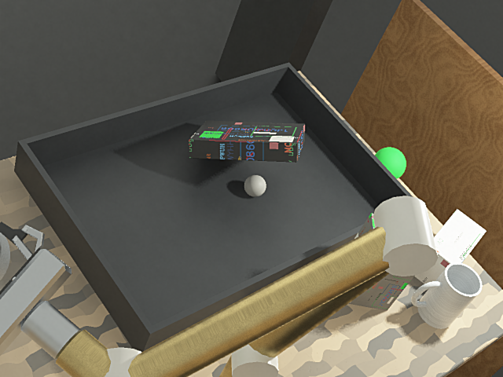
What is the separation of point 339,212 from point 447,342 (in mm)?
306

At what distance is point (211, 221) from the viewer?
1.430m

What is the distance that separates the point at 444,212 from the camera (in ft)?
6.402

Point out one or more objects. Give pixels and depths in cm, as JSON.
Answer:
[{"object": "mug", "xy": [445, 297], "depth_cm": 137.5}, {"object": "ball", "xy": [392, 160], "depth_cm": 158.9}]

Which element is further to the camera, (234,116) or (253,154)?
(234,116)

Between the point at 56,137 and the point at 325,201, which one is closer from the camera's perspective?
the point at 56,137

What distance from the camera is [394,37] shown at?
190.4 centimetres

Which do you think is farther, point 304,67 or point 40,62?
point 304,67

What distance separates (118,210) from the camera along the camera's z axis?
1.382 meters

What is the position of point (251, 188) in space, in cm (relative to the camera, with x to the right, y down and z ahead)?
(0.1, -0.1, 147.0)

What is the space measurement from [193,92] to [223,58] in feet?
5.222

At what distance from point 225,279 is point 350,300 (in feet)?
1.462

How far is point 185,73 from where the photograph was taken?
122.36 inches

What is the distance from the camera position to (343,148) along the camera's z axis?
1.609 metres

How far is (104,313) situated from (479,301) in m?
0.690

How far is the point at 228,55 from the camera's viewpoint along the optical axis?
305.6 cm

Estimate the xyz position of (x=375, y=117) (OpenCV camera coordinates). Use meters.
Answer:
(0.308, -0.177, 2.030)

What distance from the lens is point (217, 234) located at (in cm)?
141.4
